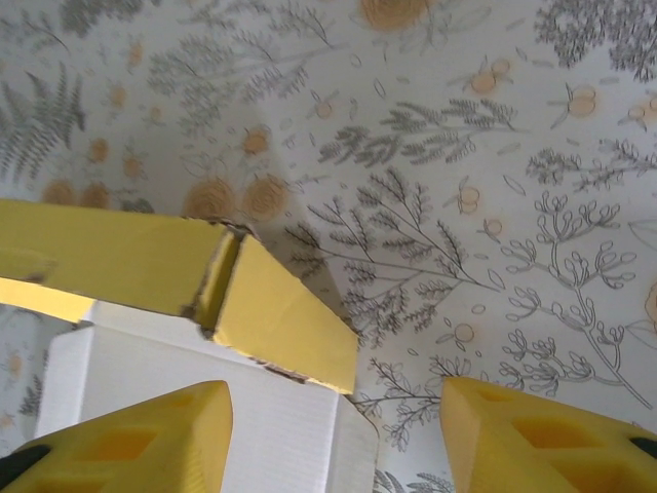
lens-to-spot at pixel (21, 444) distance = 0.302 meters
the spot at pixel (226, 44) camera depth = 0.271 meters
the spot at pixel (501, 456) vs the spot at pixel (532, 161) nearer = The spot at pixel (501, 456)
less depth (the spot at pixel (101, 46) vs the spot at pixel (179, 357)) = The spot at pixel (179, 357)
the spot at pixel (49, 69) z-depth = 0.335 meters
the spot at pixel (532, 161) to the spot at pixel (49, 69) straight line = 0.380 meters
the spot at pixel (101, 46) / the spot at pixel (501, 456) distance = 0.380 meters
